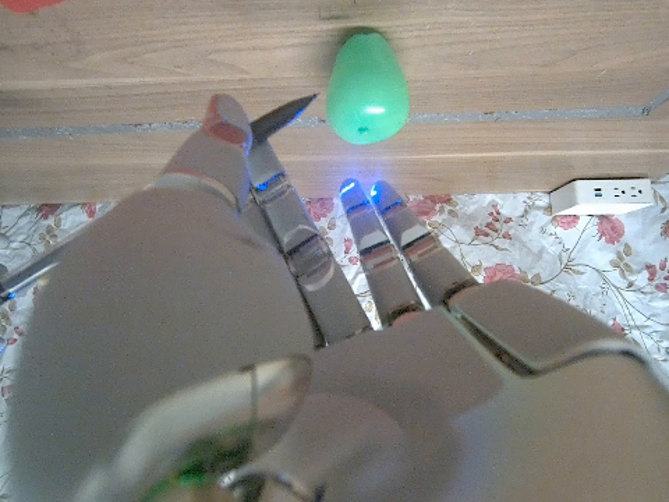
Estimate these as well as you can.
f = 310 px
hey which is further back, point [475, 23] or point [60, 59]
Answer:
Point [60, 59]
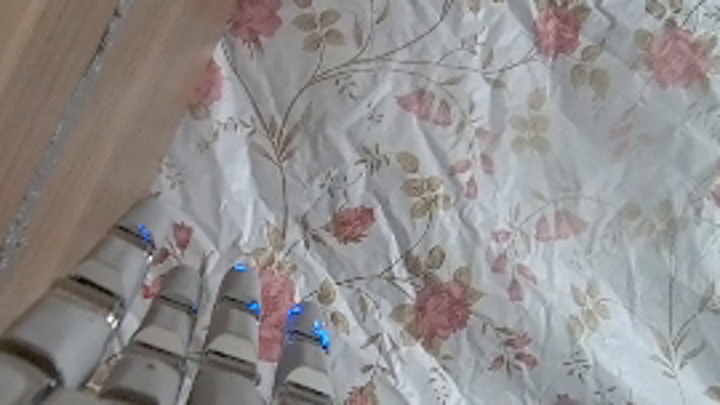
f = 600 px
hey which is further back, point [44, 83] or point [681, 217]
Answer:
Point [681, 217]
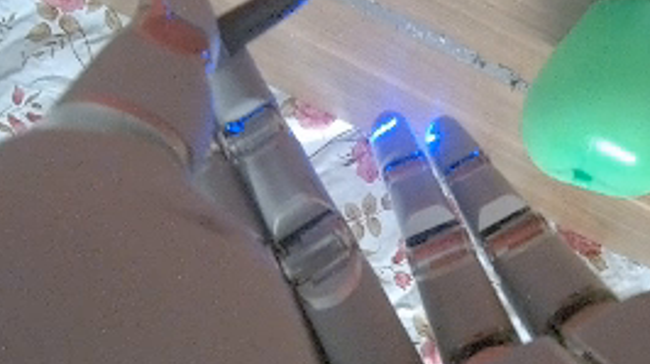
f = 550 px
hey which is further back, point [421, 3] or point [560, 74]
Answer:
Point [421, 3]
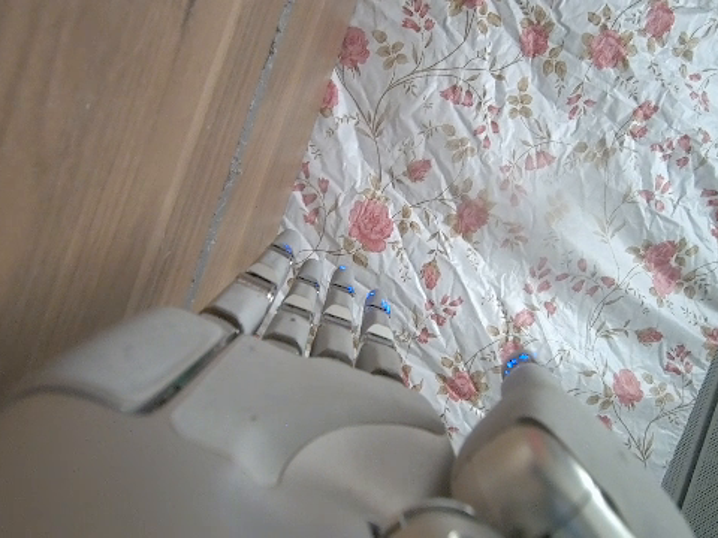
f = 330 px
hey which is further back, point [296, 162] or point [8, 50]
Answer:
Point [296, 162]
